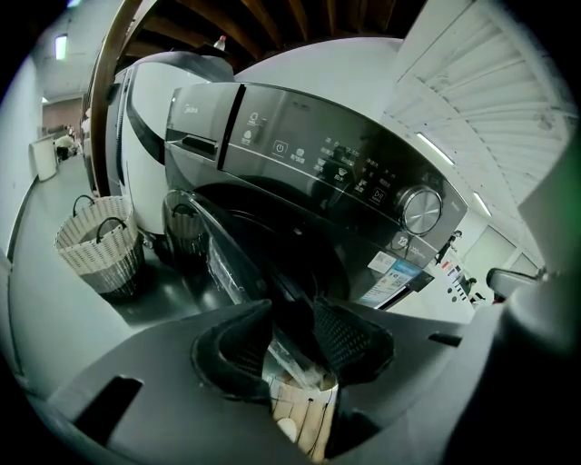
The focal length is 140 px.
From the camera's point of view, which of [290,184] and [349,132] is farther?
[290,184]

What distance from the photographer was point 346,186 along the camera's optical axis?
159 mm

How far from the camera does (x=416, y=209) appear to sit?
13.2cm

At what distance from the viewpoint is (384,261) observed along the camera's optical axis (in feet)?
0.627

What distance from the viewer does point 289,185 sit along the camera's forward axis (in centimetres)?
17.8

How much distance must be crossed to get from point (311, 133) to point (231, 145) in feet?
0.377

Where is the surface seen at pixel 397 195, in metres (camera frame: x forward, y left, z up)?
(0.146, -0.136, 0.046)

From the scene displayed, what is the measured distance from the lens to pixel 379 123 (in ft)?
0.383

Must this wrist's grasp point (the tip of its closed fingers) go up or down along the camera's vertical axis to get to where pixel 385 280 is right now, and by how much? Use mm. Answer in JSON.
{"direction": "down", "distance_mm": 33}

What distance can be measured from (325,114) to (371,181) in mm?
96

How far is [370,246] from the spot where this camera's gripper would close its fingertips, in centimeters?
13.8

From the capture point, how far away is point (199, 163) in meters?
0.200

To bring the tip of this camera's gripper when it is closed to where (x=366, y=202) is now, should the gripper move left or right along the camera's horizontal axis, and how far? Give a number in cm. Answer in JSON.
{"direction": "right", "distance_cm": 8.9}

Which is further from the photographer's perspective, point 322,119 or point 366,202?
point 366,202

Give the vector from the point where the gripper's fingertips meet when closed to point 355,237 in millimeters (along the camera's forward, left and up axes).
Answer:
(76, -85, 45)

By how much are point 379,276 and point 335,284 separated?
7.9 cm

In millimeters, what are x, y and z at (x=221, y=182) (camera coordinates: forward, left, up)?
(204, 113, 82)

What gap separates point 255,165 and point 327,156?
9.7 cm

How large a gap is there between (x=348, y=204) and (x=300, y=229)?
7.8 cm

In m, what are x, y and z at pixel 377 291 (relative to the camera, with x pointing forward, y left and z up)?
(0.225, -0.166, -0.116)

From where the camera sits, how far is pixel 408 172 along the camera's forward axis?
131mm

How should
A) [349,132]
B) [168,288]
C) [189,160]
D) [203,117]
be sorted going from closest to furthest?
[349,132], [203,117], [189,160], [168,288]

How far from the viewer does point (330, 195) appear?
0.554 feet

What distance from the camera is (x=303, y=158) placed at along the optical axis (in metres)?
0.157

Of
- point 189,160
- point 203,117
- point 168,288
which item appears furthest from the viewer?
point 168,288

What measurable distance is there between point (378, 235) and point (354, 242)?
3.6 centimetres
